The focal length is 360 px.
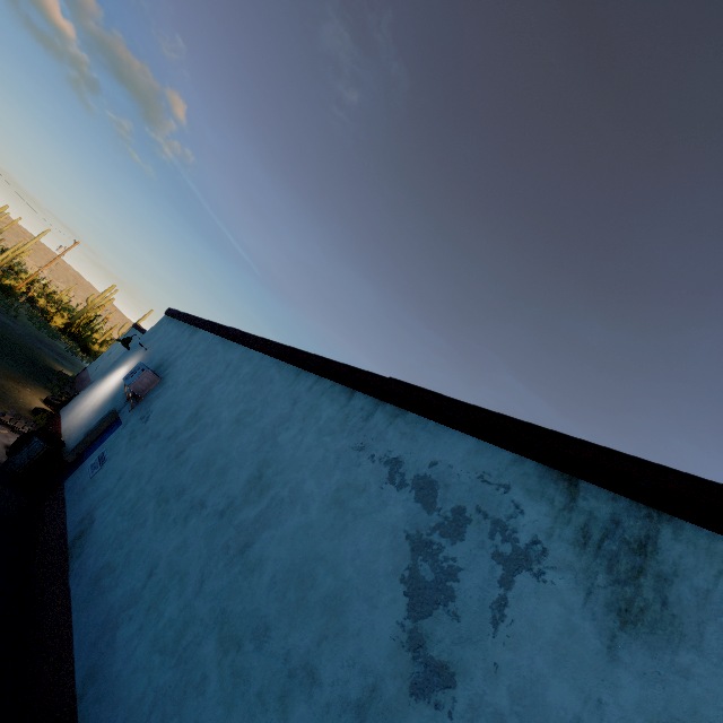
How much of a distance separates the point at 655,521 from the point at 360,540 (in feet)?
6.78

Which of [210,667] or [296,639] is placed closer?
[296,639]

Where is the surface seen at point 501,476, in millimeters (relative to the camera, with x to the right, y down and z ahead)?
(1094, 899, 2834)

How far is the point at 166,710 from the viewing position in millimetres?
2943

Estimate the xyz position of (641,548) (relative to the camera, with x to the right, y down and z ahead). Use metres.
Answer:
(1.65, 1.11, 2.14)

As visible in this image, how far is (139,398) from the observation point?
7.93m

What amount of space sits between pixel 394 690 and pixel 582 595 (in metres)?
1.30

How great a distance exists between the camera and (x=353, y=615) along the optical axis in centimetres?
270

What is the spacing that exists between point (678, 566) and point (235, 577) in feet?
11.3

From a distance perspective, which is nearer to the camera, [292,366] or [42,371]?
[292,366]

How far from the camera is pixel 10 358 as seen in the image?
14812mm

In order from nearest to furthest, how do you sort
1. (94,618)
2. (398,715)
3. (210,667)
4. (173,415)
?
1. (398,715)
2. (210,667)
3. (94,618)
4. (173,415)

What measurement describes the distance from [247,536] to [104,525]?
3.03m

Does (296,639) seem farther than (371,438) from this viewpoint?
No

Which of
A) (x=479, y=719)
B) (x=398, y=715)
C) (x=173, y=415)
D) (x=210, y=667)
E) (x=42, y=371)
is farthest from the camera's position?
(x=42, y=371)

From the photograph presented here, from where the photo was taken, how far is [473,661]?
2178 millimetres

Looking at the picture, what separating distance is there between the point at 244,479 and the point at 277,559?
125 centimetres

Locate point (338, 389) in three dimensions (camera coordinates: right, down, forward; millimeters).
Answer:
(-295, 353, 4609)

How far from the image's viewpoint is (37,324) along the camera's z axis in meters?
31.8

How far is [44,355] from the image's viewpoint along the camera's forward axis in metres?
20.2

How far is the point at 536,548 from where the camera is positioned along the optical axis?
2.40 meters

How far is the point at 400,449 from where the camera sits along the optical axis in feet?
11.5

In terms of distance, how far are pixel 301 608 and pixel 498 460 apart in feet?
6.58
